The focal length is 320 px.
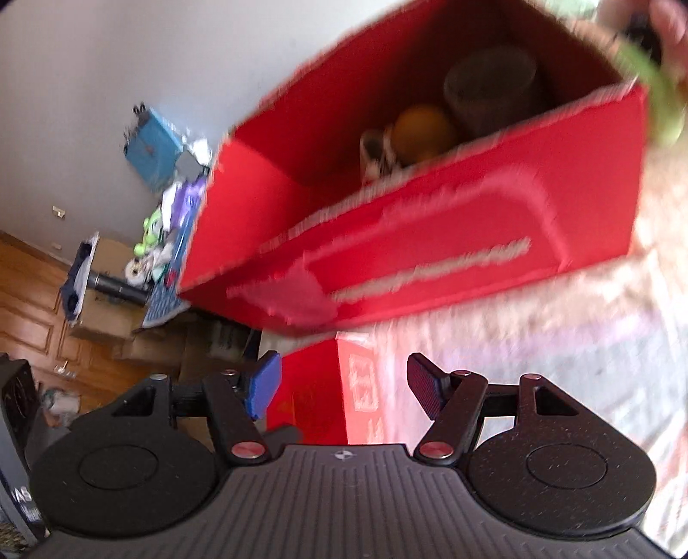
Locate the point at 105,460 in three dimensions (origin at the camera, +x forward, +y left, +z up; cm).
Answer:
(4.2, 4.7, -3.6)

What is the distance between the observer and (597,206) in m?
0.108

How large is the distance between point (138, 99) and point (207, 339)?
0.956 m

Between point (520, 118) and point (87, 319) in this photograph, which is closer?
point (520, 118)

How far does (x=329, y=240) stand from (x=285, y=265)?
3.3cm

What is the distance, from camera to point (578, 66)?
0.308 feet

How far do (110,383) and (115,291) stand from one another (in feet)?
5.236

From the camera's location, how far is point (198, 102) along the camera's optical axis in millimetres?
679

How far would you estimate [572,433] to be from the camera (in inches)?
2.05

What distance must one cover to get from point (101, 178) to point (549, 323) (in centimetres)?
136.0

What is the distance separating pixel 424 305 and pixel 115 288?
93.2 cm

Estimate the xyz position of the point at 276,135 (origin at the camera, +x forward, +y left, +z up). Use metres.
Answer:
(0.303, 0.071, 0.148)

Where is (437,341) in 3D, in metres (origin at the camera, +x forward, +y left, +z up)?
(0.213, -0.064, -0.044)

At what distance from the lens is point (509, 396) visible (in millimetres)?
79

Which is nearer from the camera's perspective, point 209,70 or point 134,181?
point 209,70

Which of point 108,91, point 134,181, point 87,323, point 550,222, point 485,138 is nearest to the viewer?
point 550,222

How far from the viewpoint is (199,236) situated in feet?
0.804

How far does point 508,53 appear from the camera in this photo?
0.189 meters

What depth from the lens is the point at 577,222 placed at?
120mm

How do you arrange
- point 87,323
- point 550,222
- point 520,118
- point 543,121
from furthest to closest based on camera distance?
point 87,323
point 520,118
point 550,222
point 543,121

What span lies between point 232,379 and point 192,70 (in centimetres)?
79.8

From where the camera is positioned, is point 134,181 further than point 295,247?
Yes

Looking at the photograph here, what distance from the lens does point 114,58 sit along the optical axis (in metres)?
0.503
